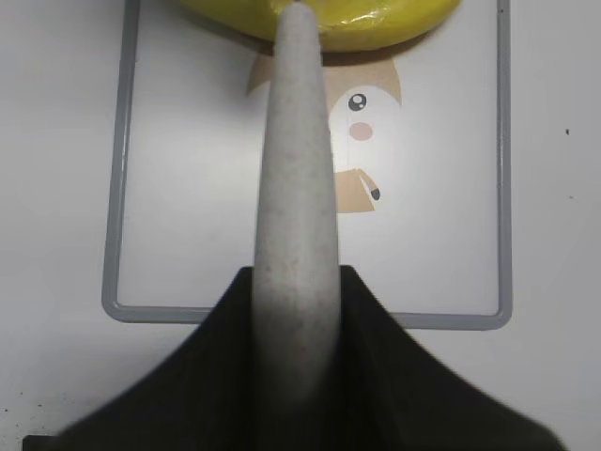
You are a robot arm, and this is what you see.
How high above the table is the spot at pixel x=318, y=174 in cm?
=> about 16.2 cm
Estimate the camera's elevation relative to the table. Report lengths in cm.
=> about 26.0 cm
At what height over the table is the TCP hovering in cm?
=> about 13.8 cm
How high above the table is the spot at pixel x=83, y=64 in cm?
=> about 0.0 cm
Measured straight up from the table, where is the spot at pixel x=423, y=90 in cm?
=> about 0.0 cm
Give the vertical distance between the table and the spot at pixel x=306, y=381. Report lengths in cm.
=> about 17.4 cm
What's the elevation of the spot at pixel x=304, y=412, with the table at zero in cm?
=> about 17.5 cm
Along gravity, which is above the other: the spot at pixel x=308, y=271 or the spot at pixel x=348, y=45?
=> the spot at pixel x=308, y=271
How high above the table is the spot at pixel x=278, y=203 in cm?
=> about 16.5 cm
